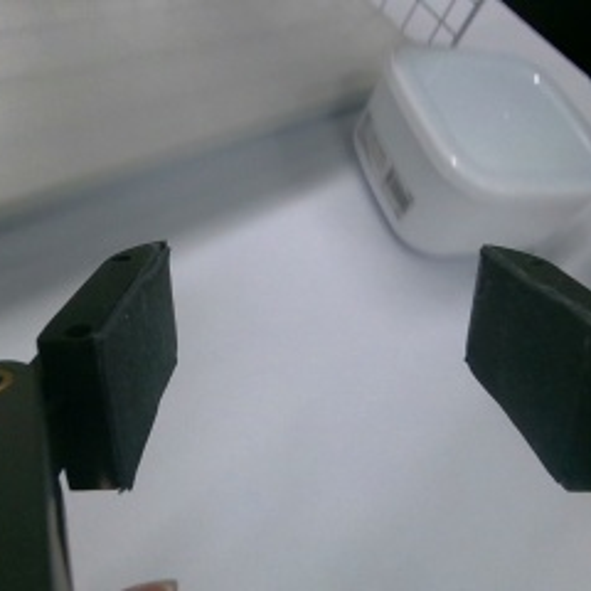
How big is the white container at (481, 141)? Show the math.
True size: about 13.2 cm
Edge pixels: (392, 55), (539, 240)
Size in pixels = sqrt((539 - 392)^2 + (240 - 55)^2) = 236 px
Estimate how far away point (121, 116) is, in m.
0.269
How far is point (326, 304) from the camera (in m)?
0.268
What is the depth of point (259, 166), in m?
0.304
